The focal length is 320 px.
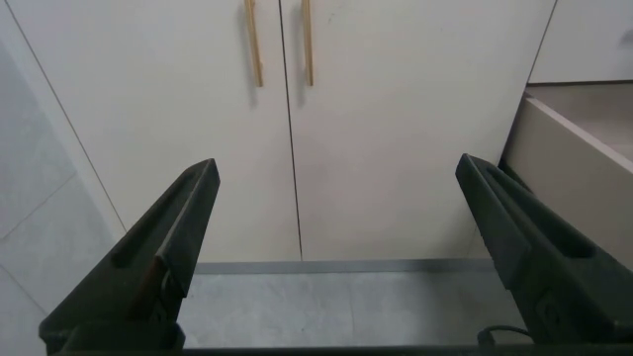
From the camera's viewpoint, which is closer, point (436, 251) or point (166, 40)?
point (166, 40)

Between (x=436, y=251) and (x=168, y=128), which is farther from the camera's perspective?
(x=436, y=251)

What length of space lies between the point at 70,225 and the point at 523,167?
800 mm

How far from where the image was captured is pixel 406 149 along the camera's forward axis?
573mm

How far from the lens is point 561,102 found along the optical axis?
1.722 ft

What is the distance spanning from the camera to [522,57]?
0.480 metres

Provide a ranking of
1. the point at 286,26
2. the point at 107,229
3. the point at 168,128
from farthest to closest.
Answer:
1. the point at 107,229
2. the point at 168,128
3. the point at 286,26

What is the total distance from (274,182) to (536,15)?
0.480 meters

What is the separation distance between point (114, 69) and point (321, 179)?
0.379 metres

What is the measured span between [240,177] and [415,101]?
13.21 inches

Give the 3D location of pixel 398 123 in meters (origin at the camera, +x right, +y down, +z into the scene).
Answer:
(0.137, -0.100, 0.542)

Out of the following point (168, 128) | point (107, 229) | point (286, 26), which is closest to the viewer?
point (286, 26)

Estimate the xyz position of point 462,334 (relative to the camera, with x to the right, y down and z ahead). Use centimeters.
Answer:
(32.1, 33.2, 70.8)

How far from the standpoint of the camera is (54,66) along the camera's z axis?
48.9cm

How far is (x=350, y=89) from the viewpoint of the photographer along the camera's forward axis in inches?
20.01

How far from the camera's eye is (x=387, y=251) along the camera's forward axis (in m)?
0.731

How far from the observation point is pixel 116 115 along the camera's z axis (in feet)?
1.750

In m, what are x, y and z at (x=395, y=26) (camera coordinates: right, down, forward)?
(0.111, -0.221, 0.454)

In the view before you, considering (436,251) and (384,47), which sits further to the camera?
(436,251)

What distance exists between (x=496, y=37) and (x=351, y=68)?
0.690ft

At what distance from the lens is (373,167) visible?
59.5 centimetres

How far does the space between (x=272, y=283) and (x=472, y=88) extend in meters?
0.613

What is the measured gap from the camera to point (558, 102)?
52.4cm
